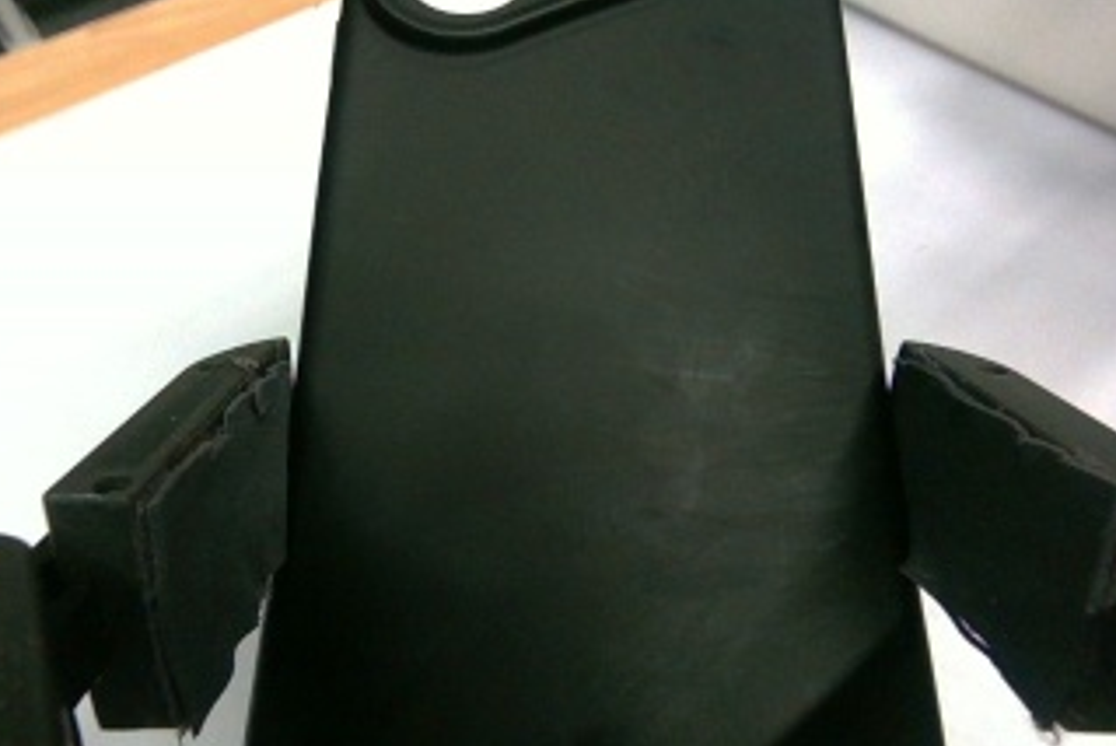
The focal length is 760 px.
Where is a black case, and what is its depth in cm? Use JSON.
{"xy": [596, 597], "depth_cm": 8.0}
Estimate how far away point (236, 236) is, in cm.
26.1
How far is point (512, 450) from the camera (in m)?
0.085
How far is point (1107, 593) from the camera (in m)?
0.060
